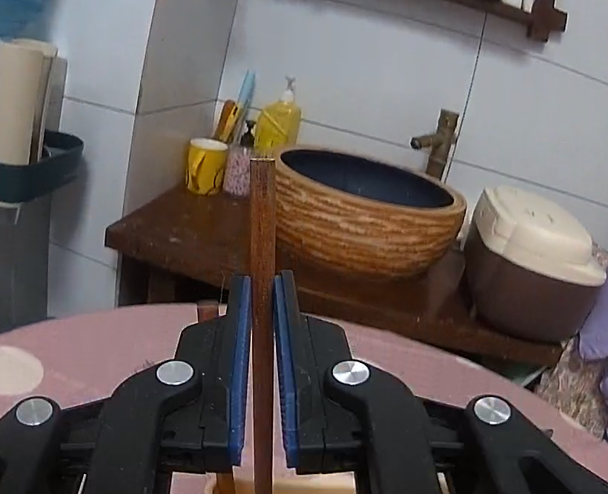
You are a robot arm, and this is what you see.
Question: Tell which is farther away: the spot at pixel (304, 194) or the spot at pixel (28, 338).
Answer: The spot at pixel (304, 194)

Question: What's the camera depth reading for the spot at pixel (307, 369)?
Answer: Around 8.5cm

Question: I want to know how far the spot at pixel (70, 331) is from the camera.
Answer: Around 44.6cm

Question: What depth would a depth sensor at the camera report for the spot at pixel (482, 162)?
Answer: Around 102.5cm

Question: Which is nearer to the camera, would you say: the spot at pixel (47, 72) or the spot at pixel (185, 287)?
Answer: The spot at pixel (47, 72)

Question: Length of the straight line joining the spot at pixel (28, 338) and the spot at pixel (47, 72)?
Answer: Around 34.6cm

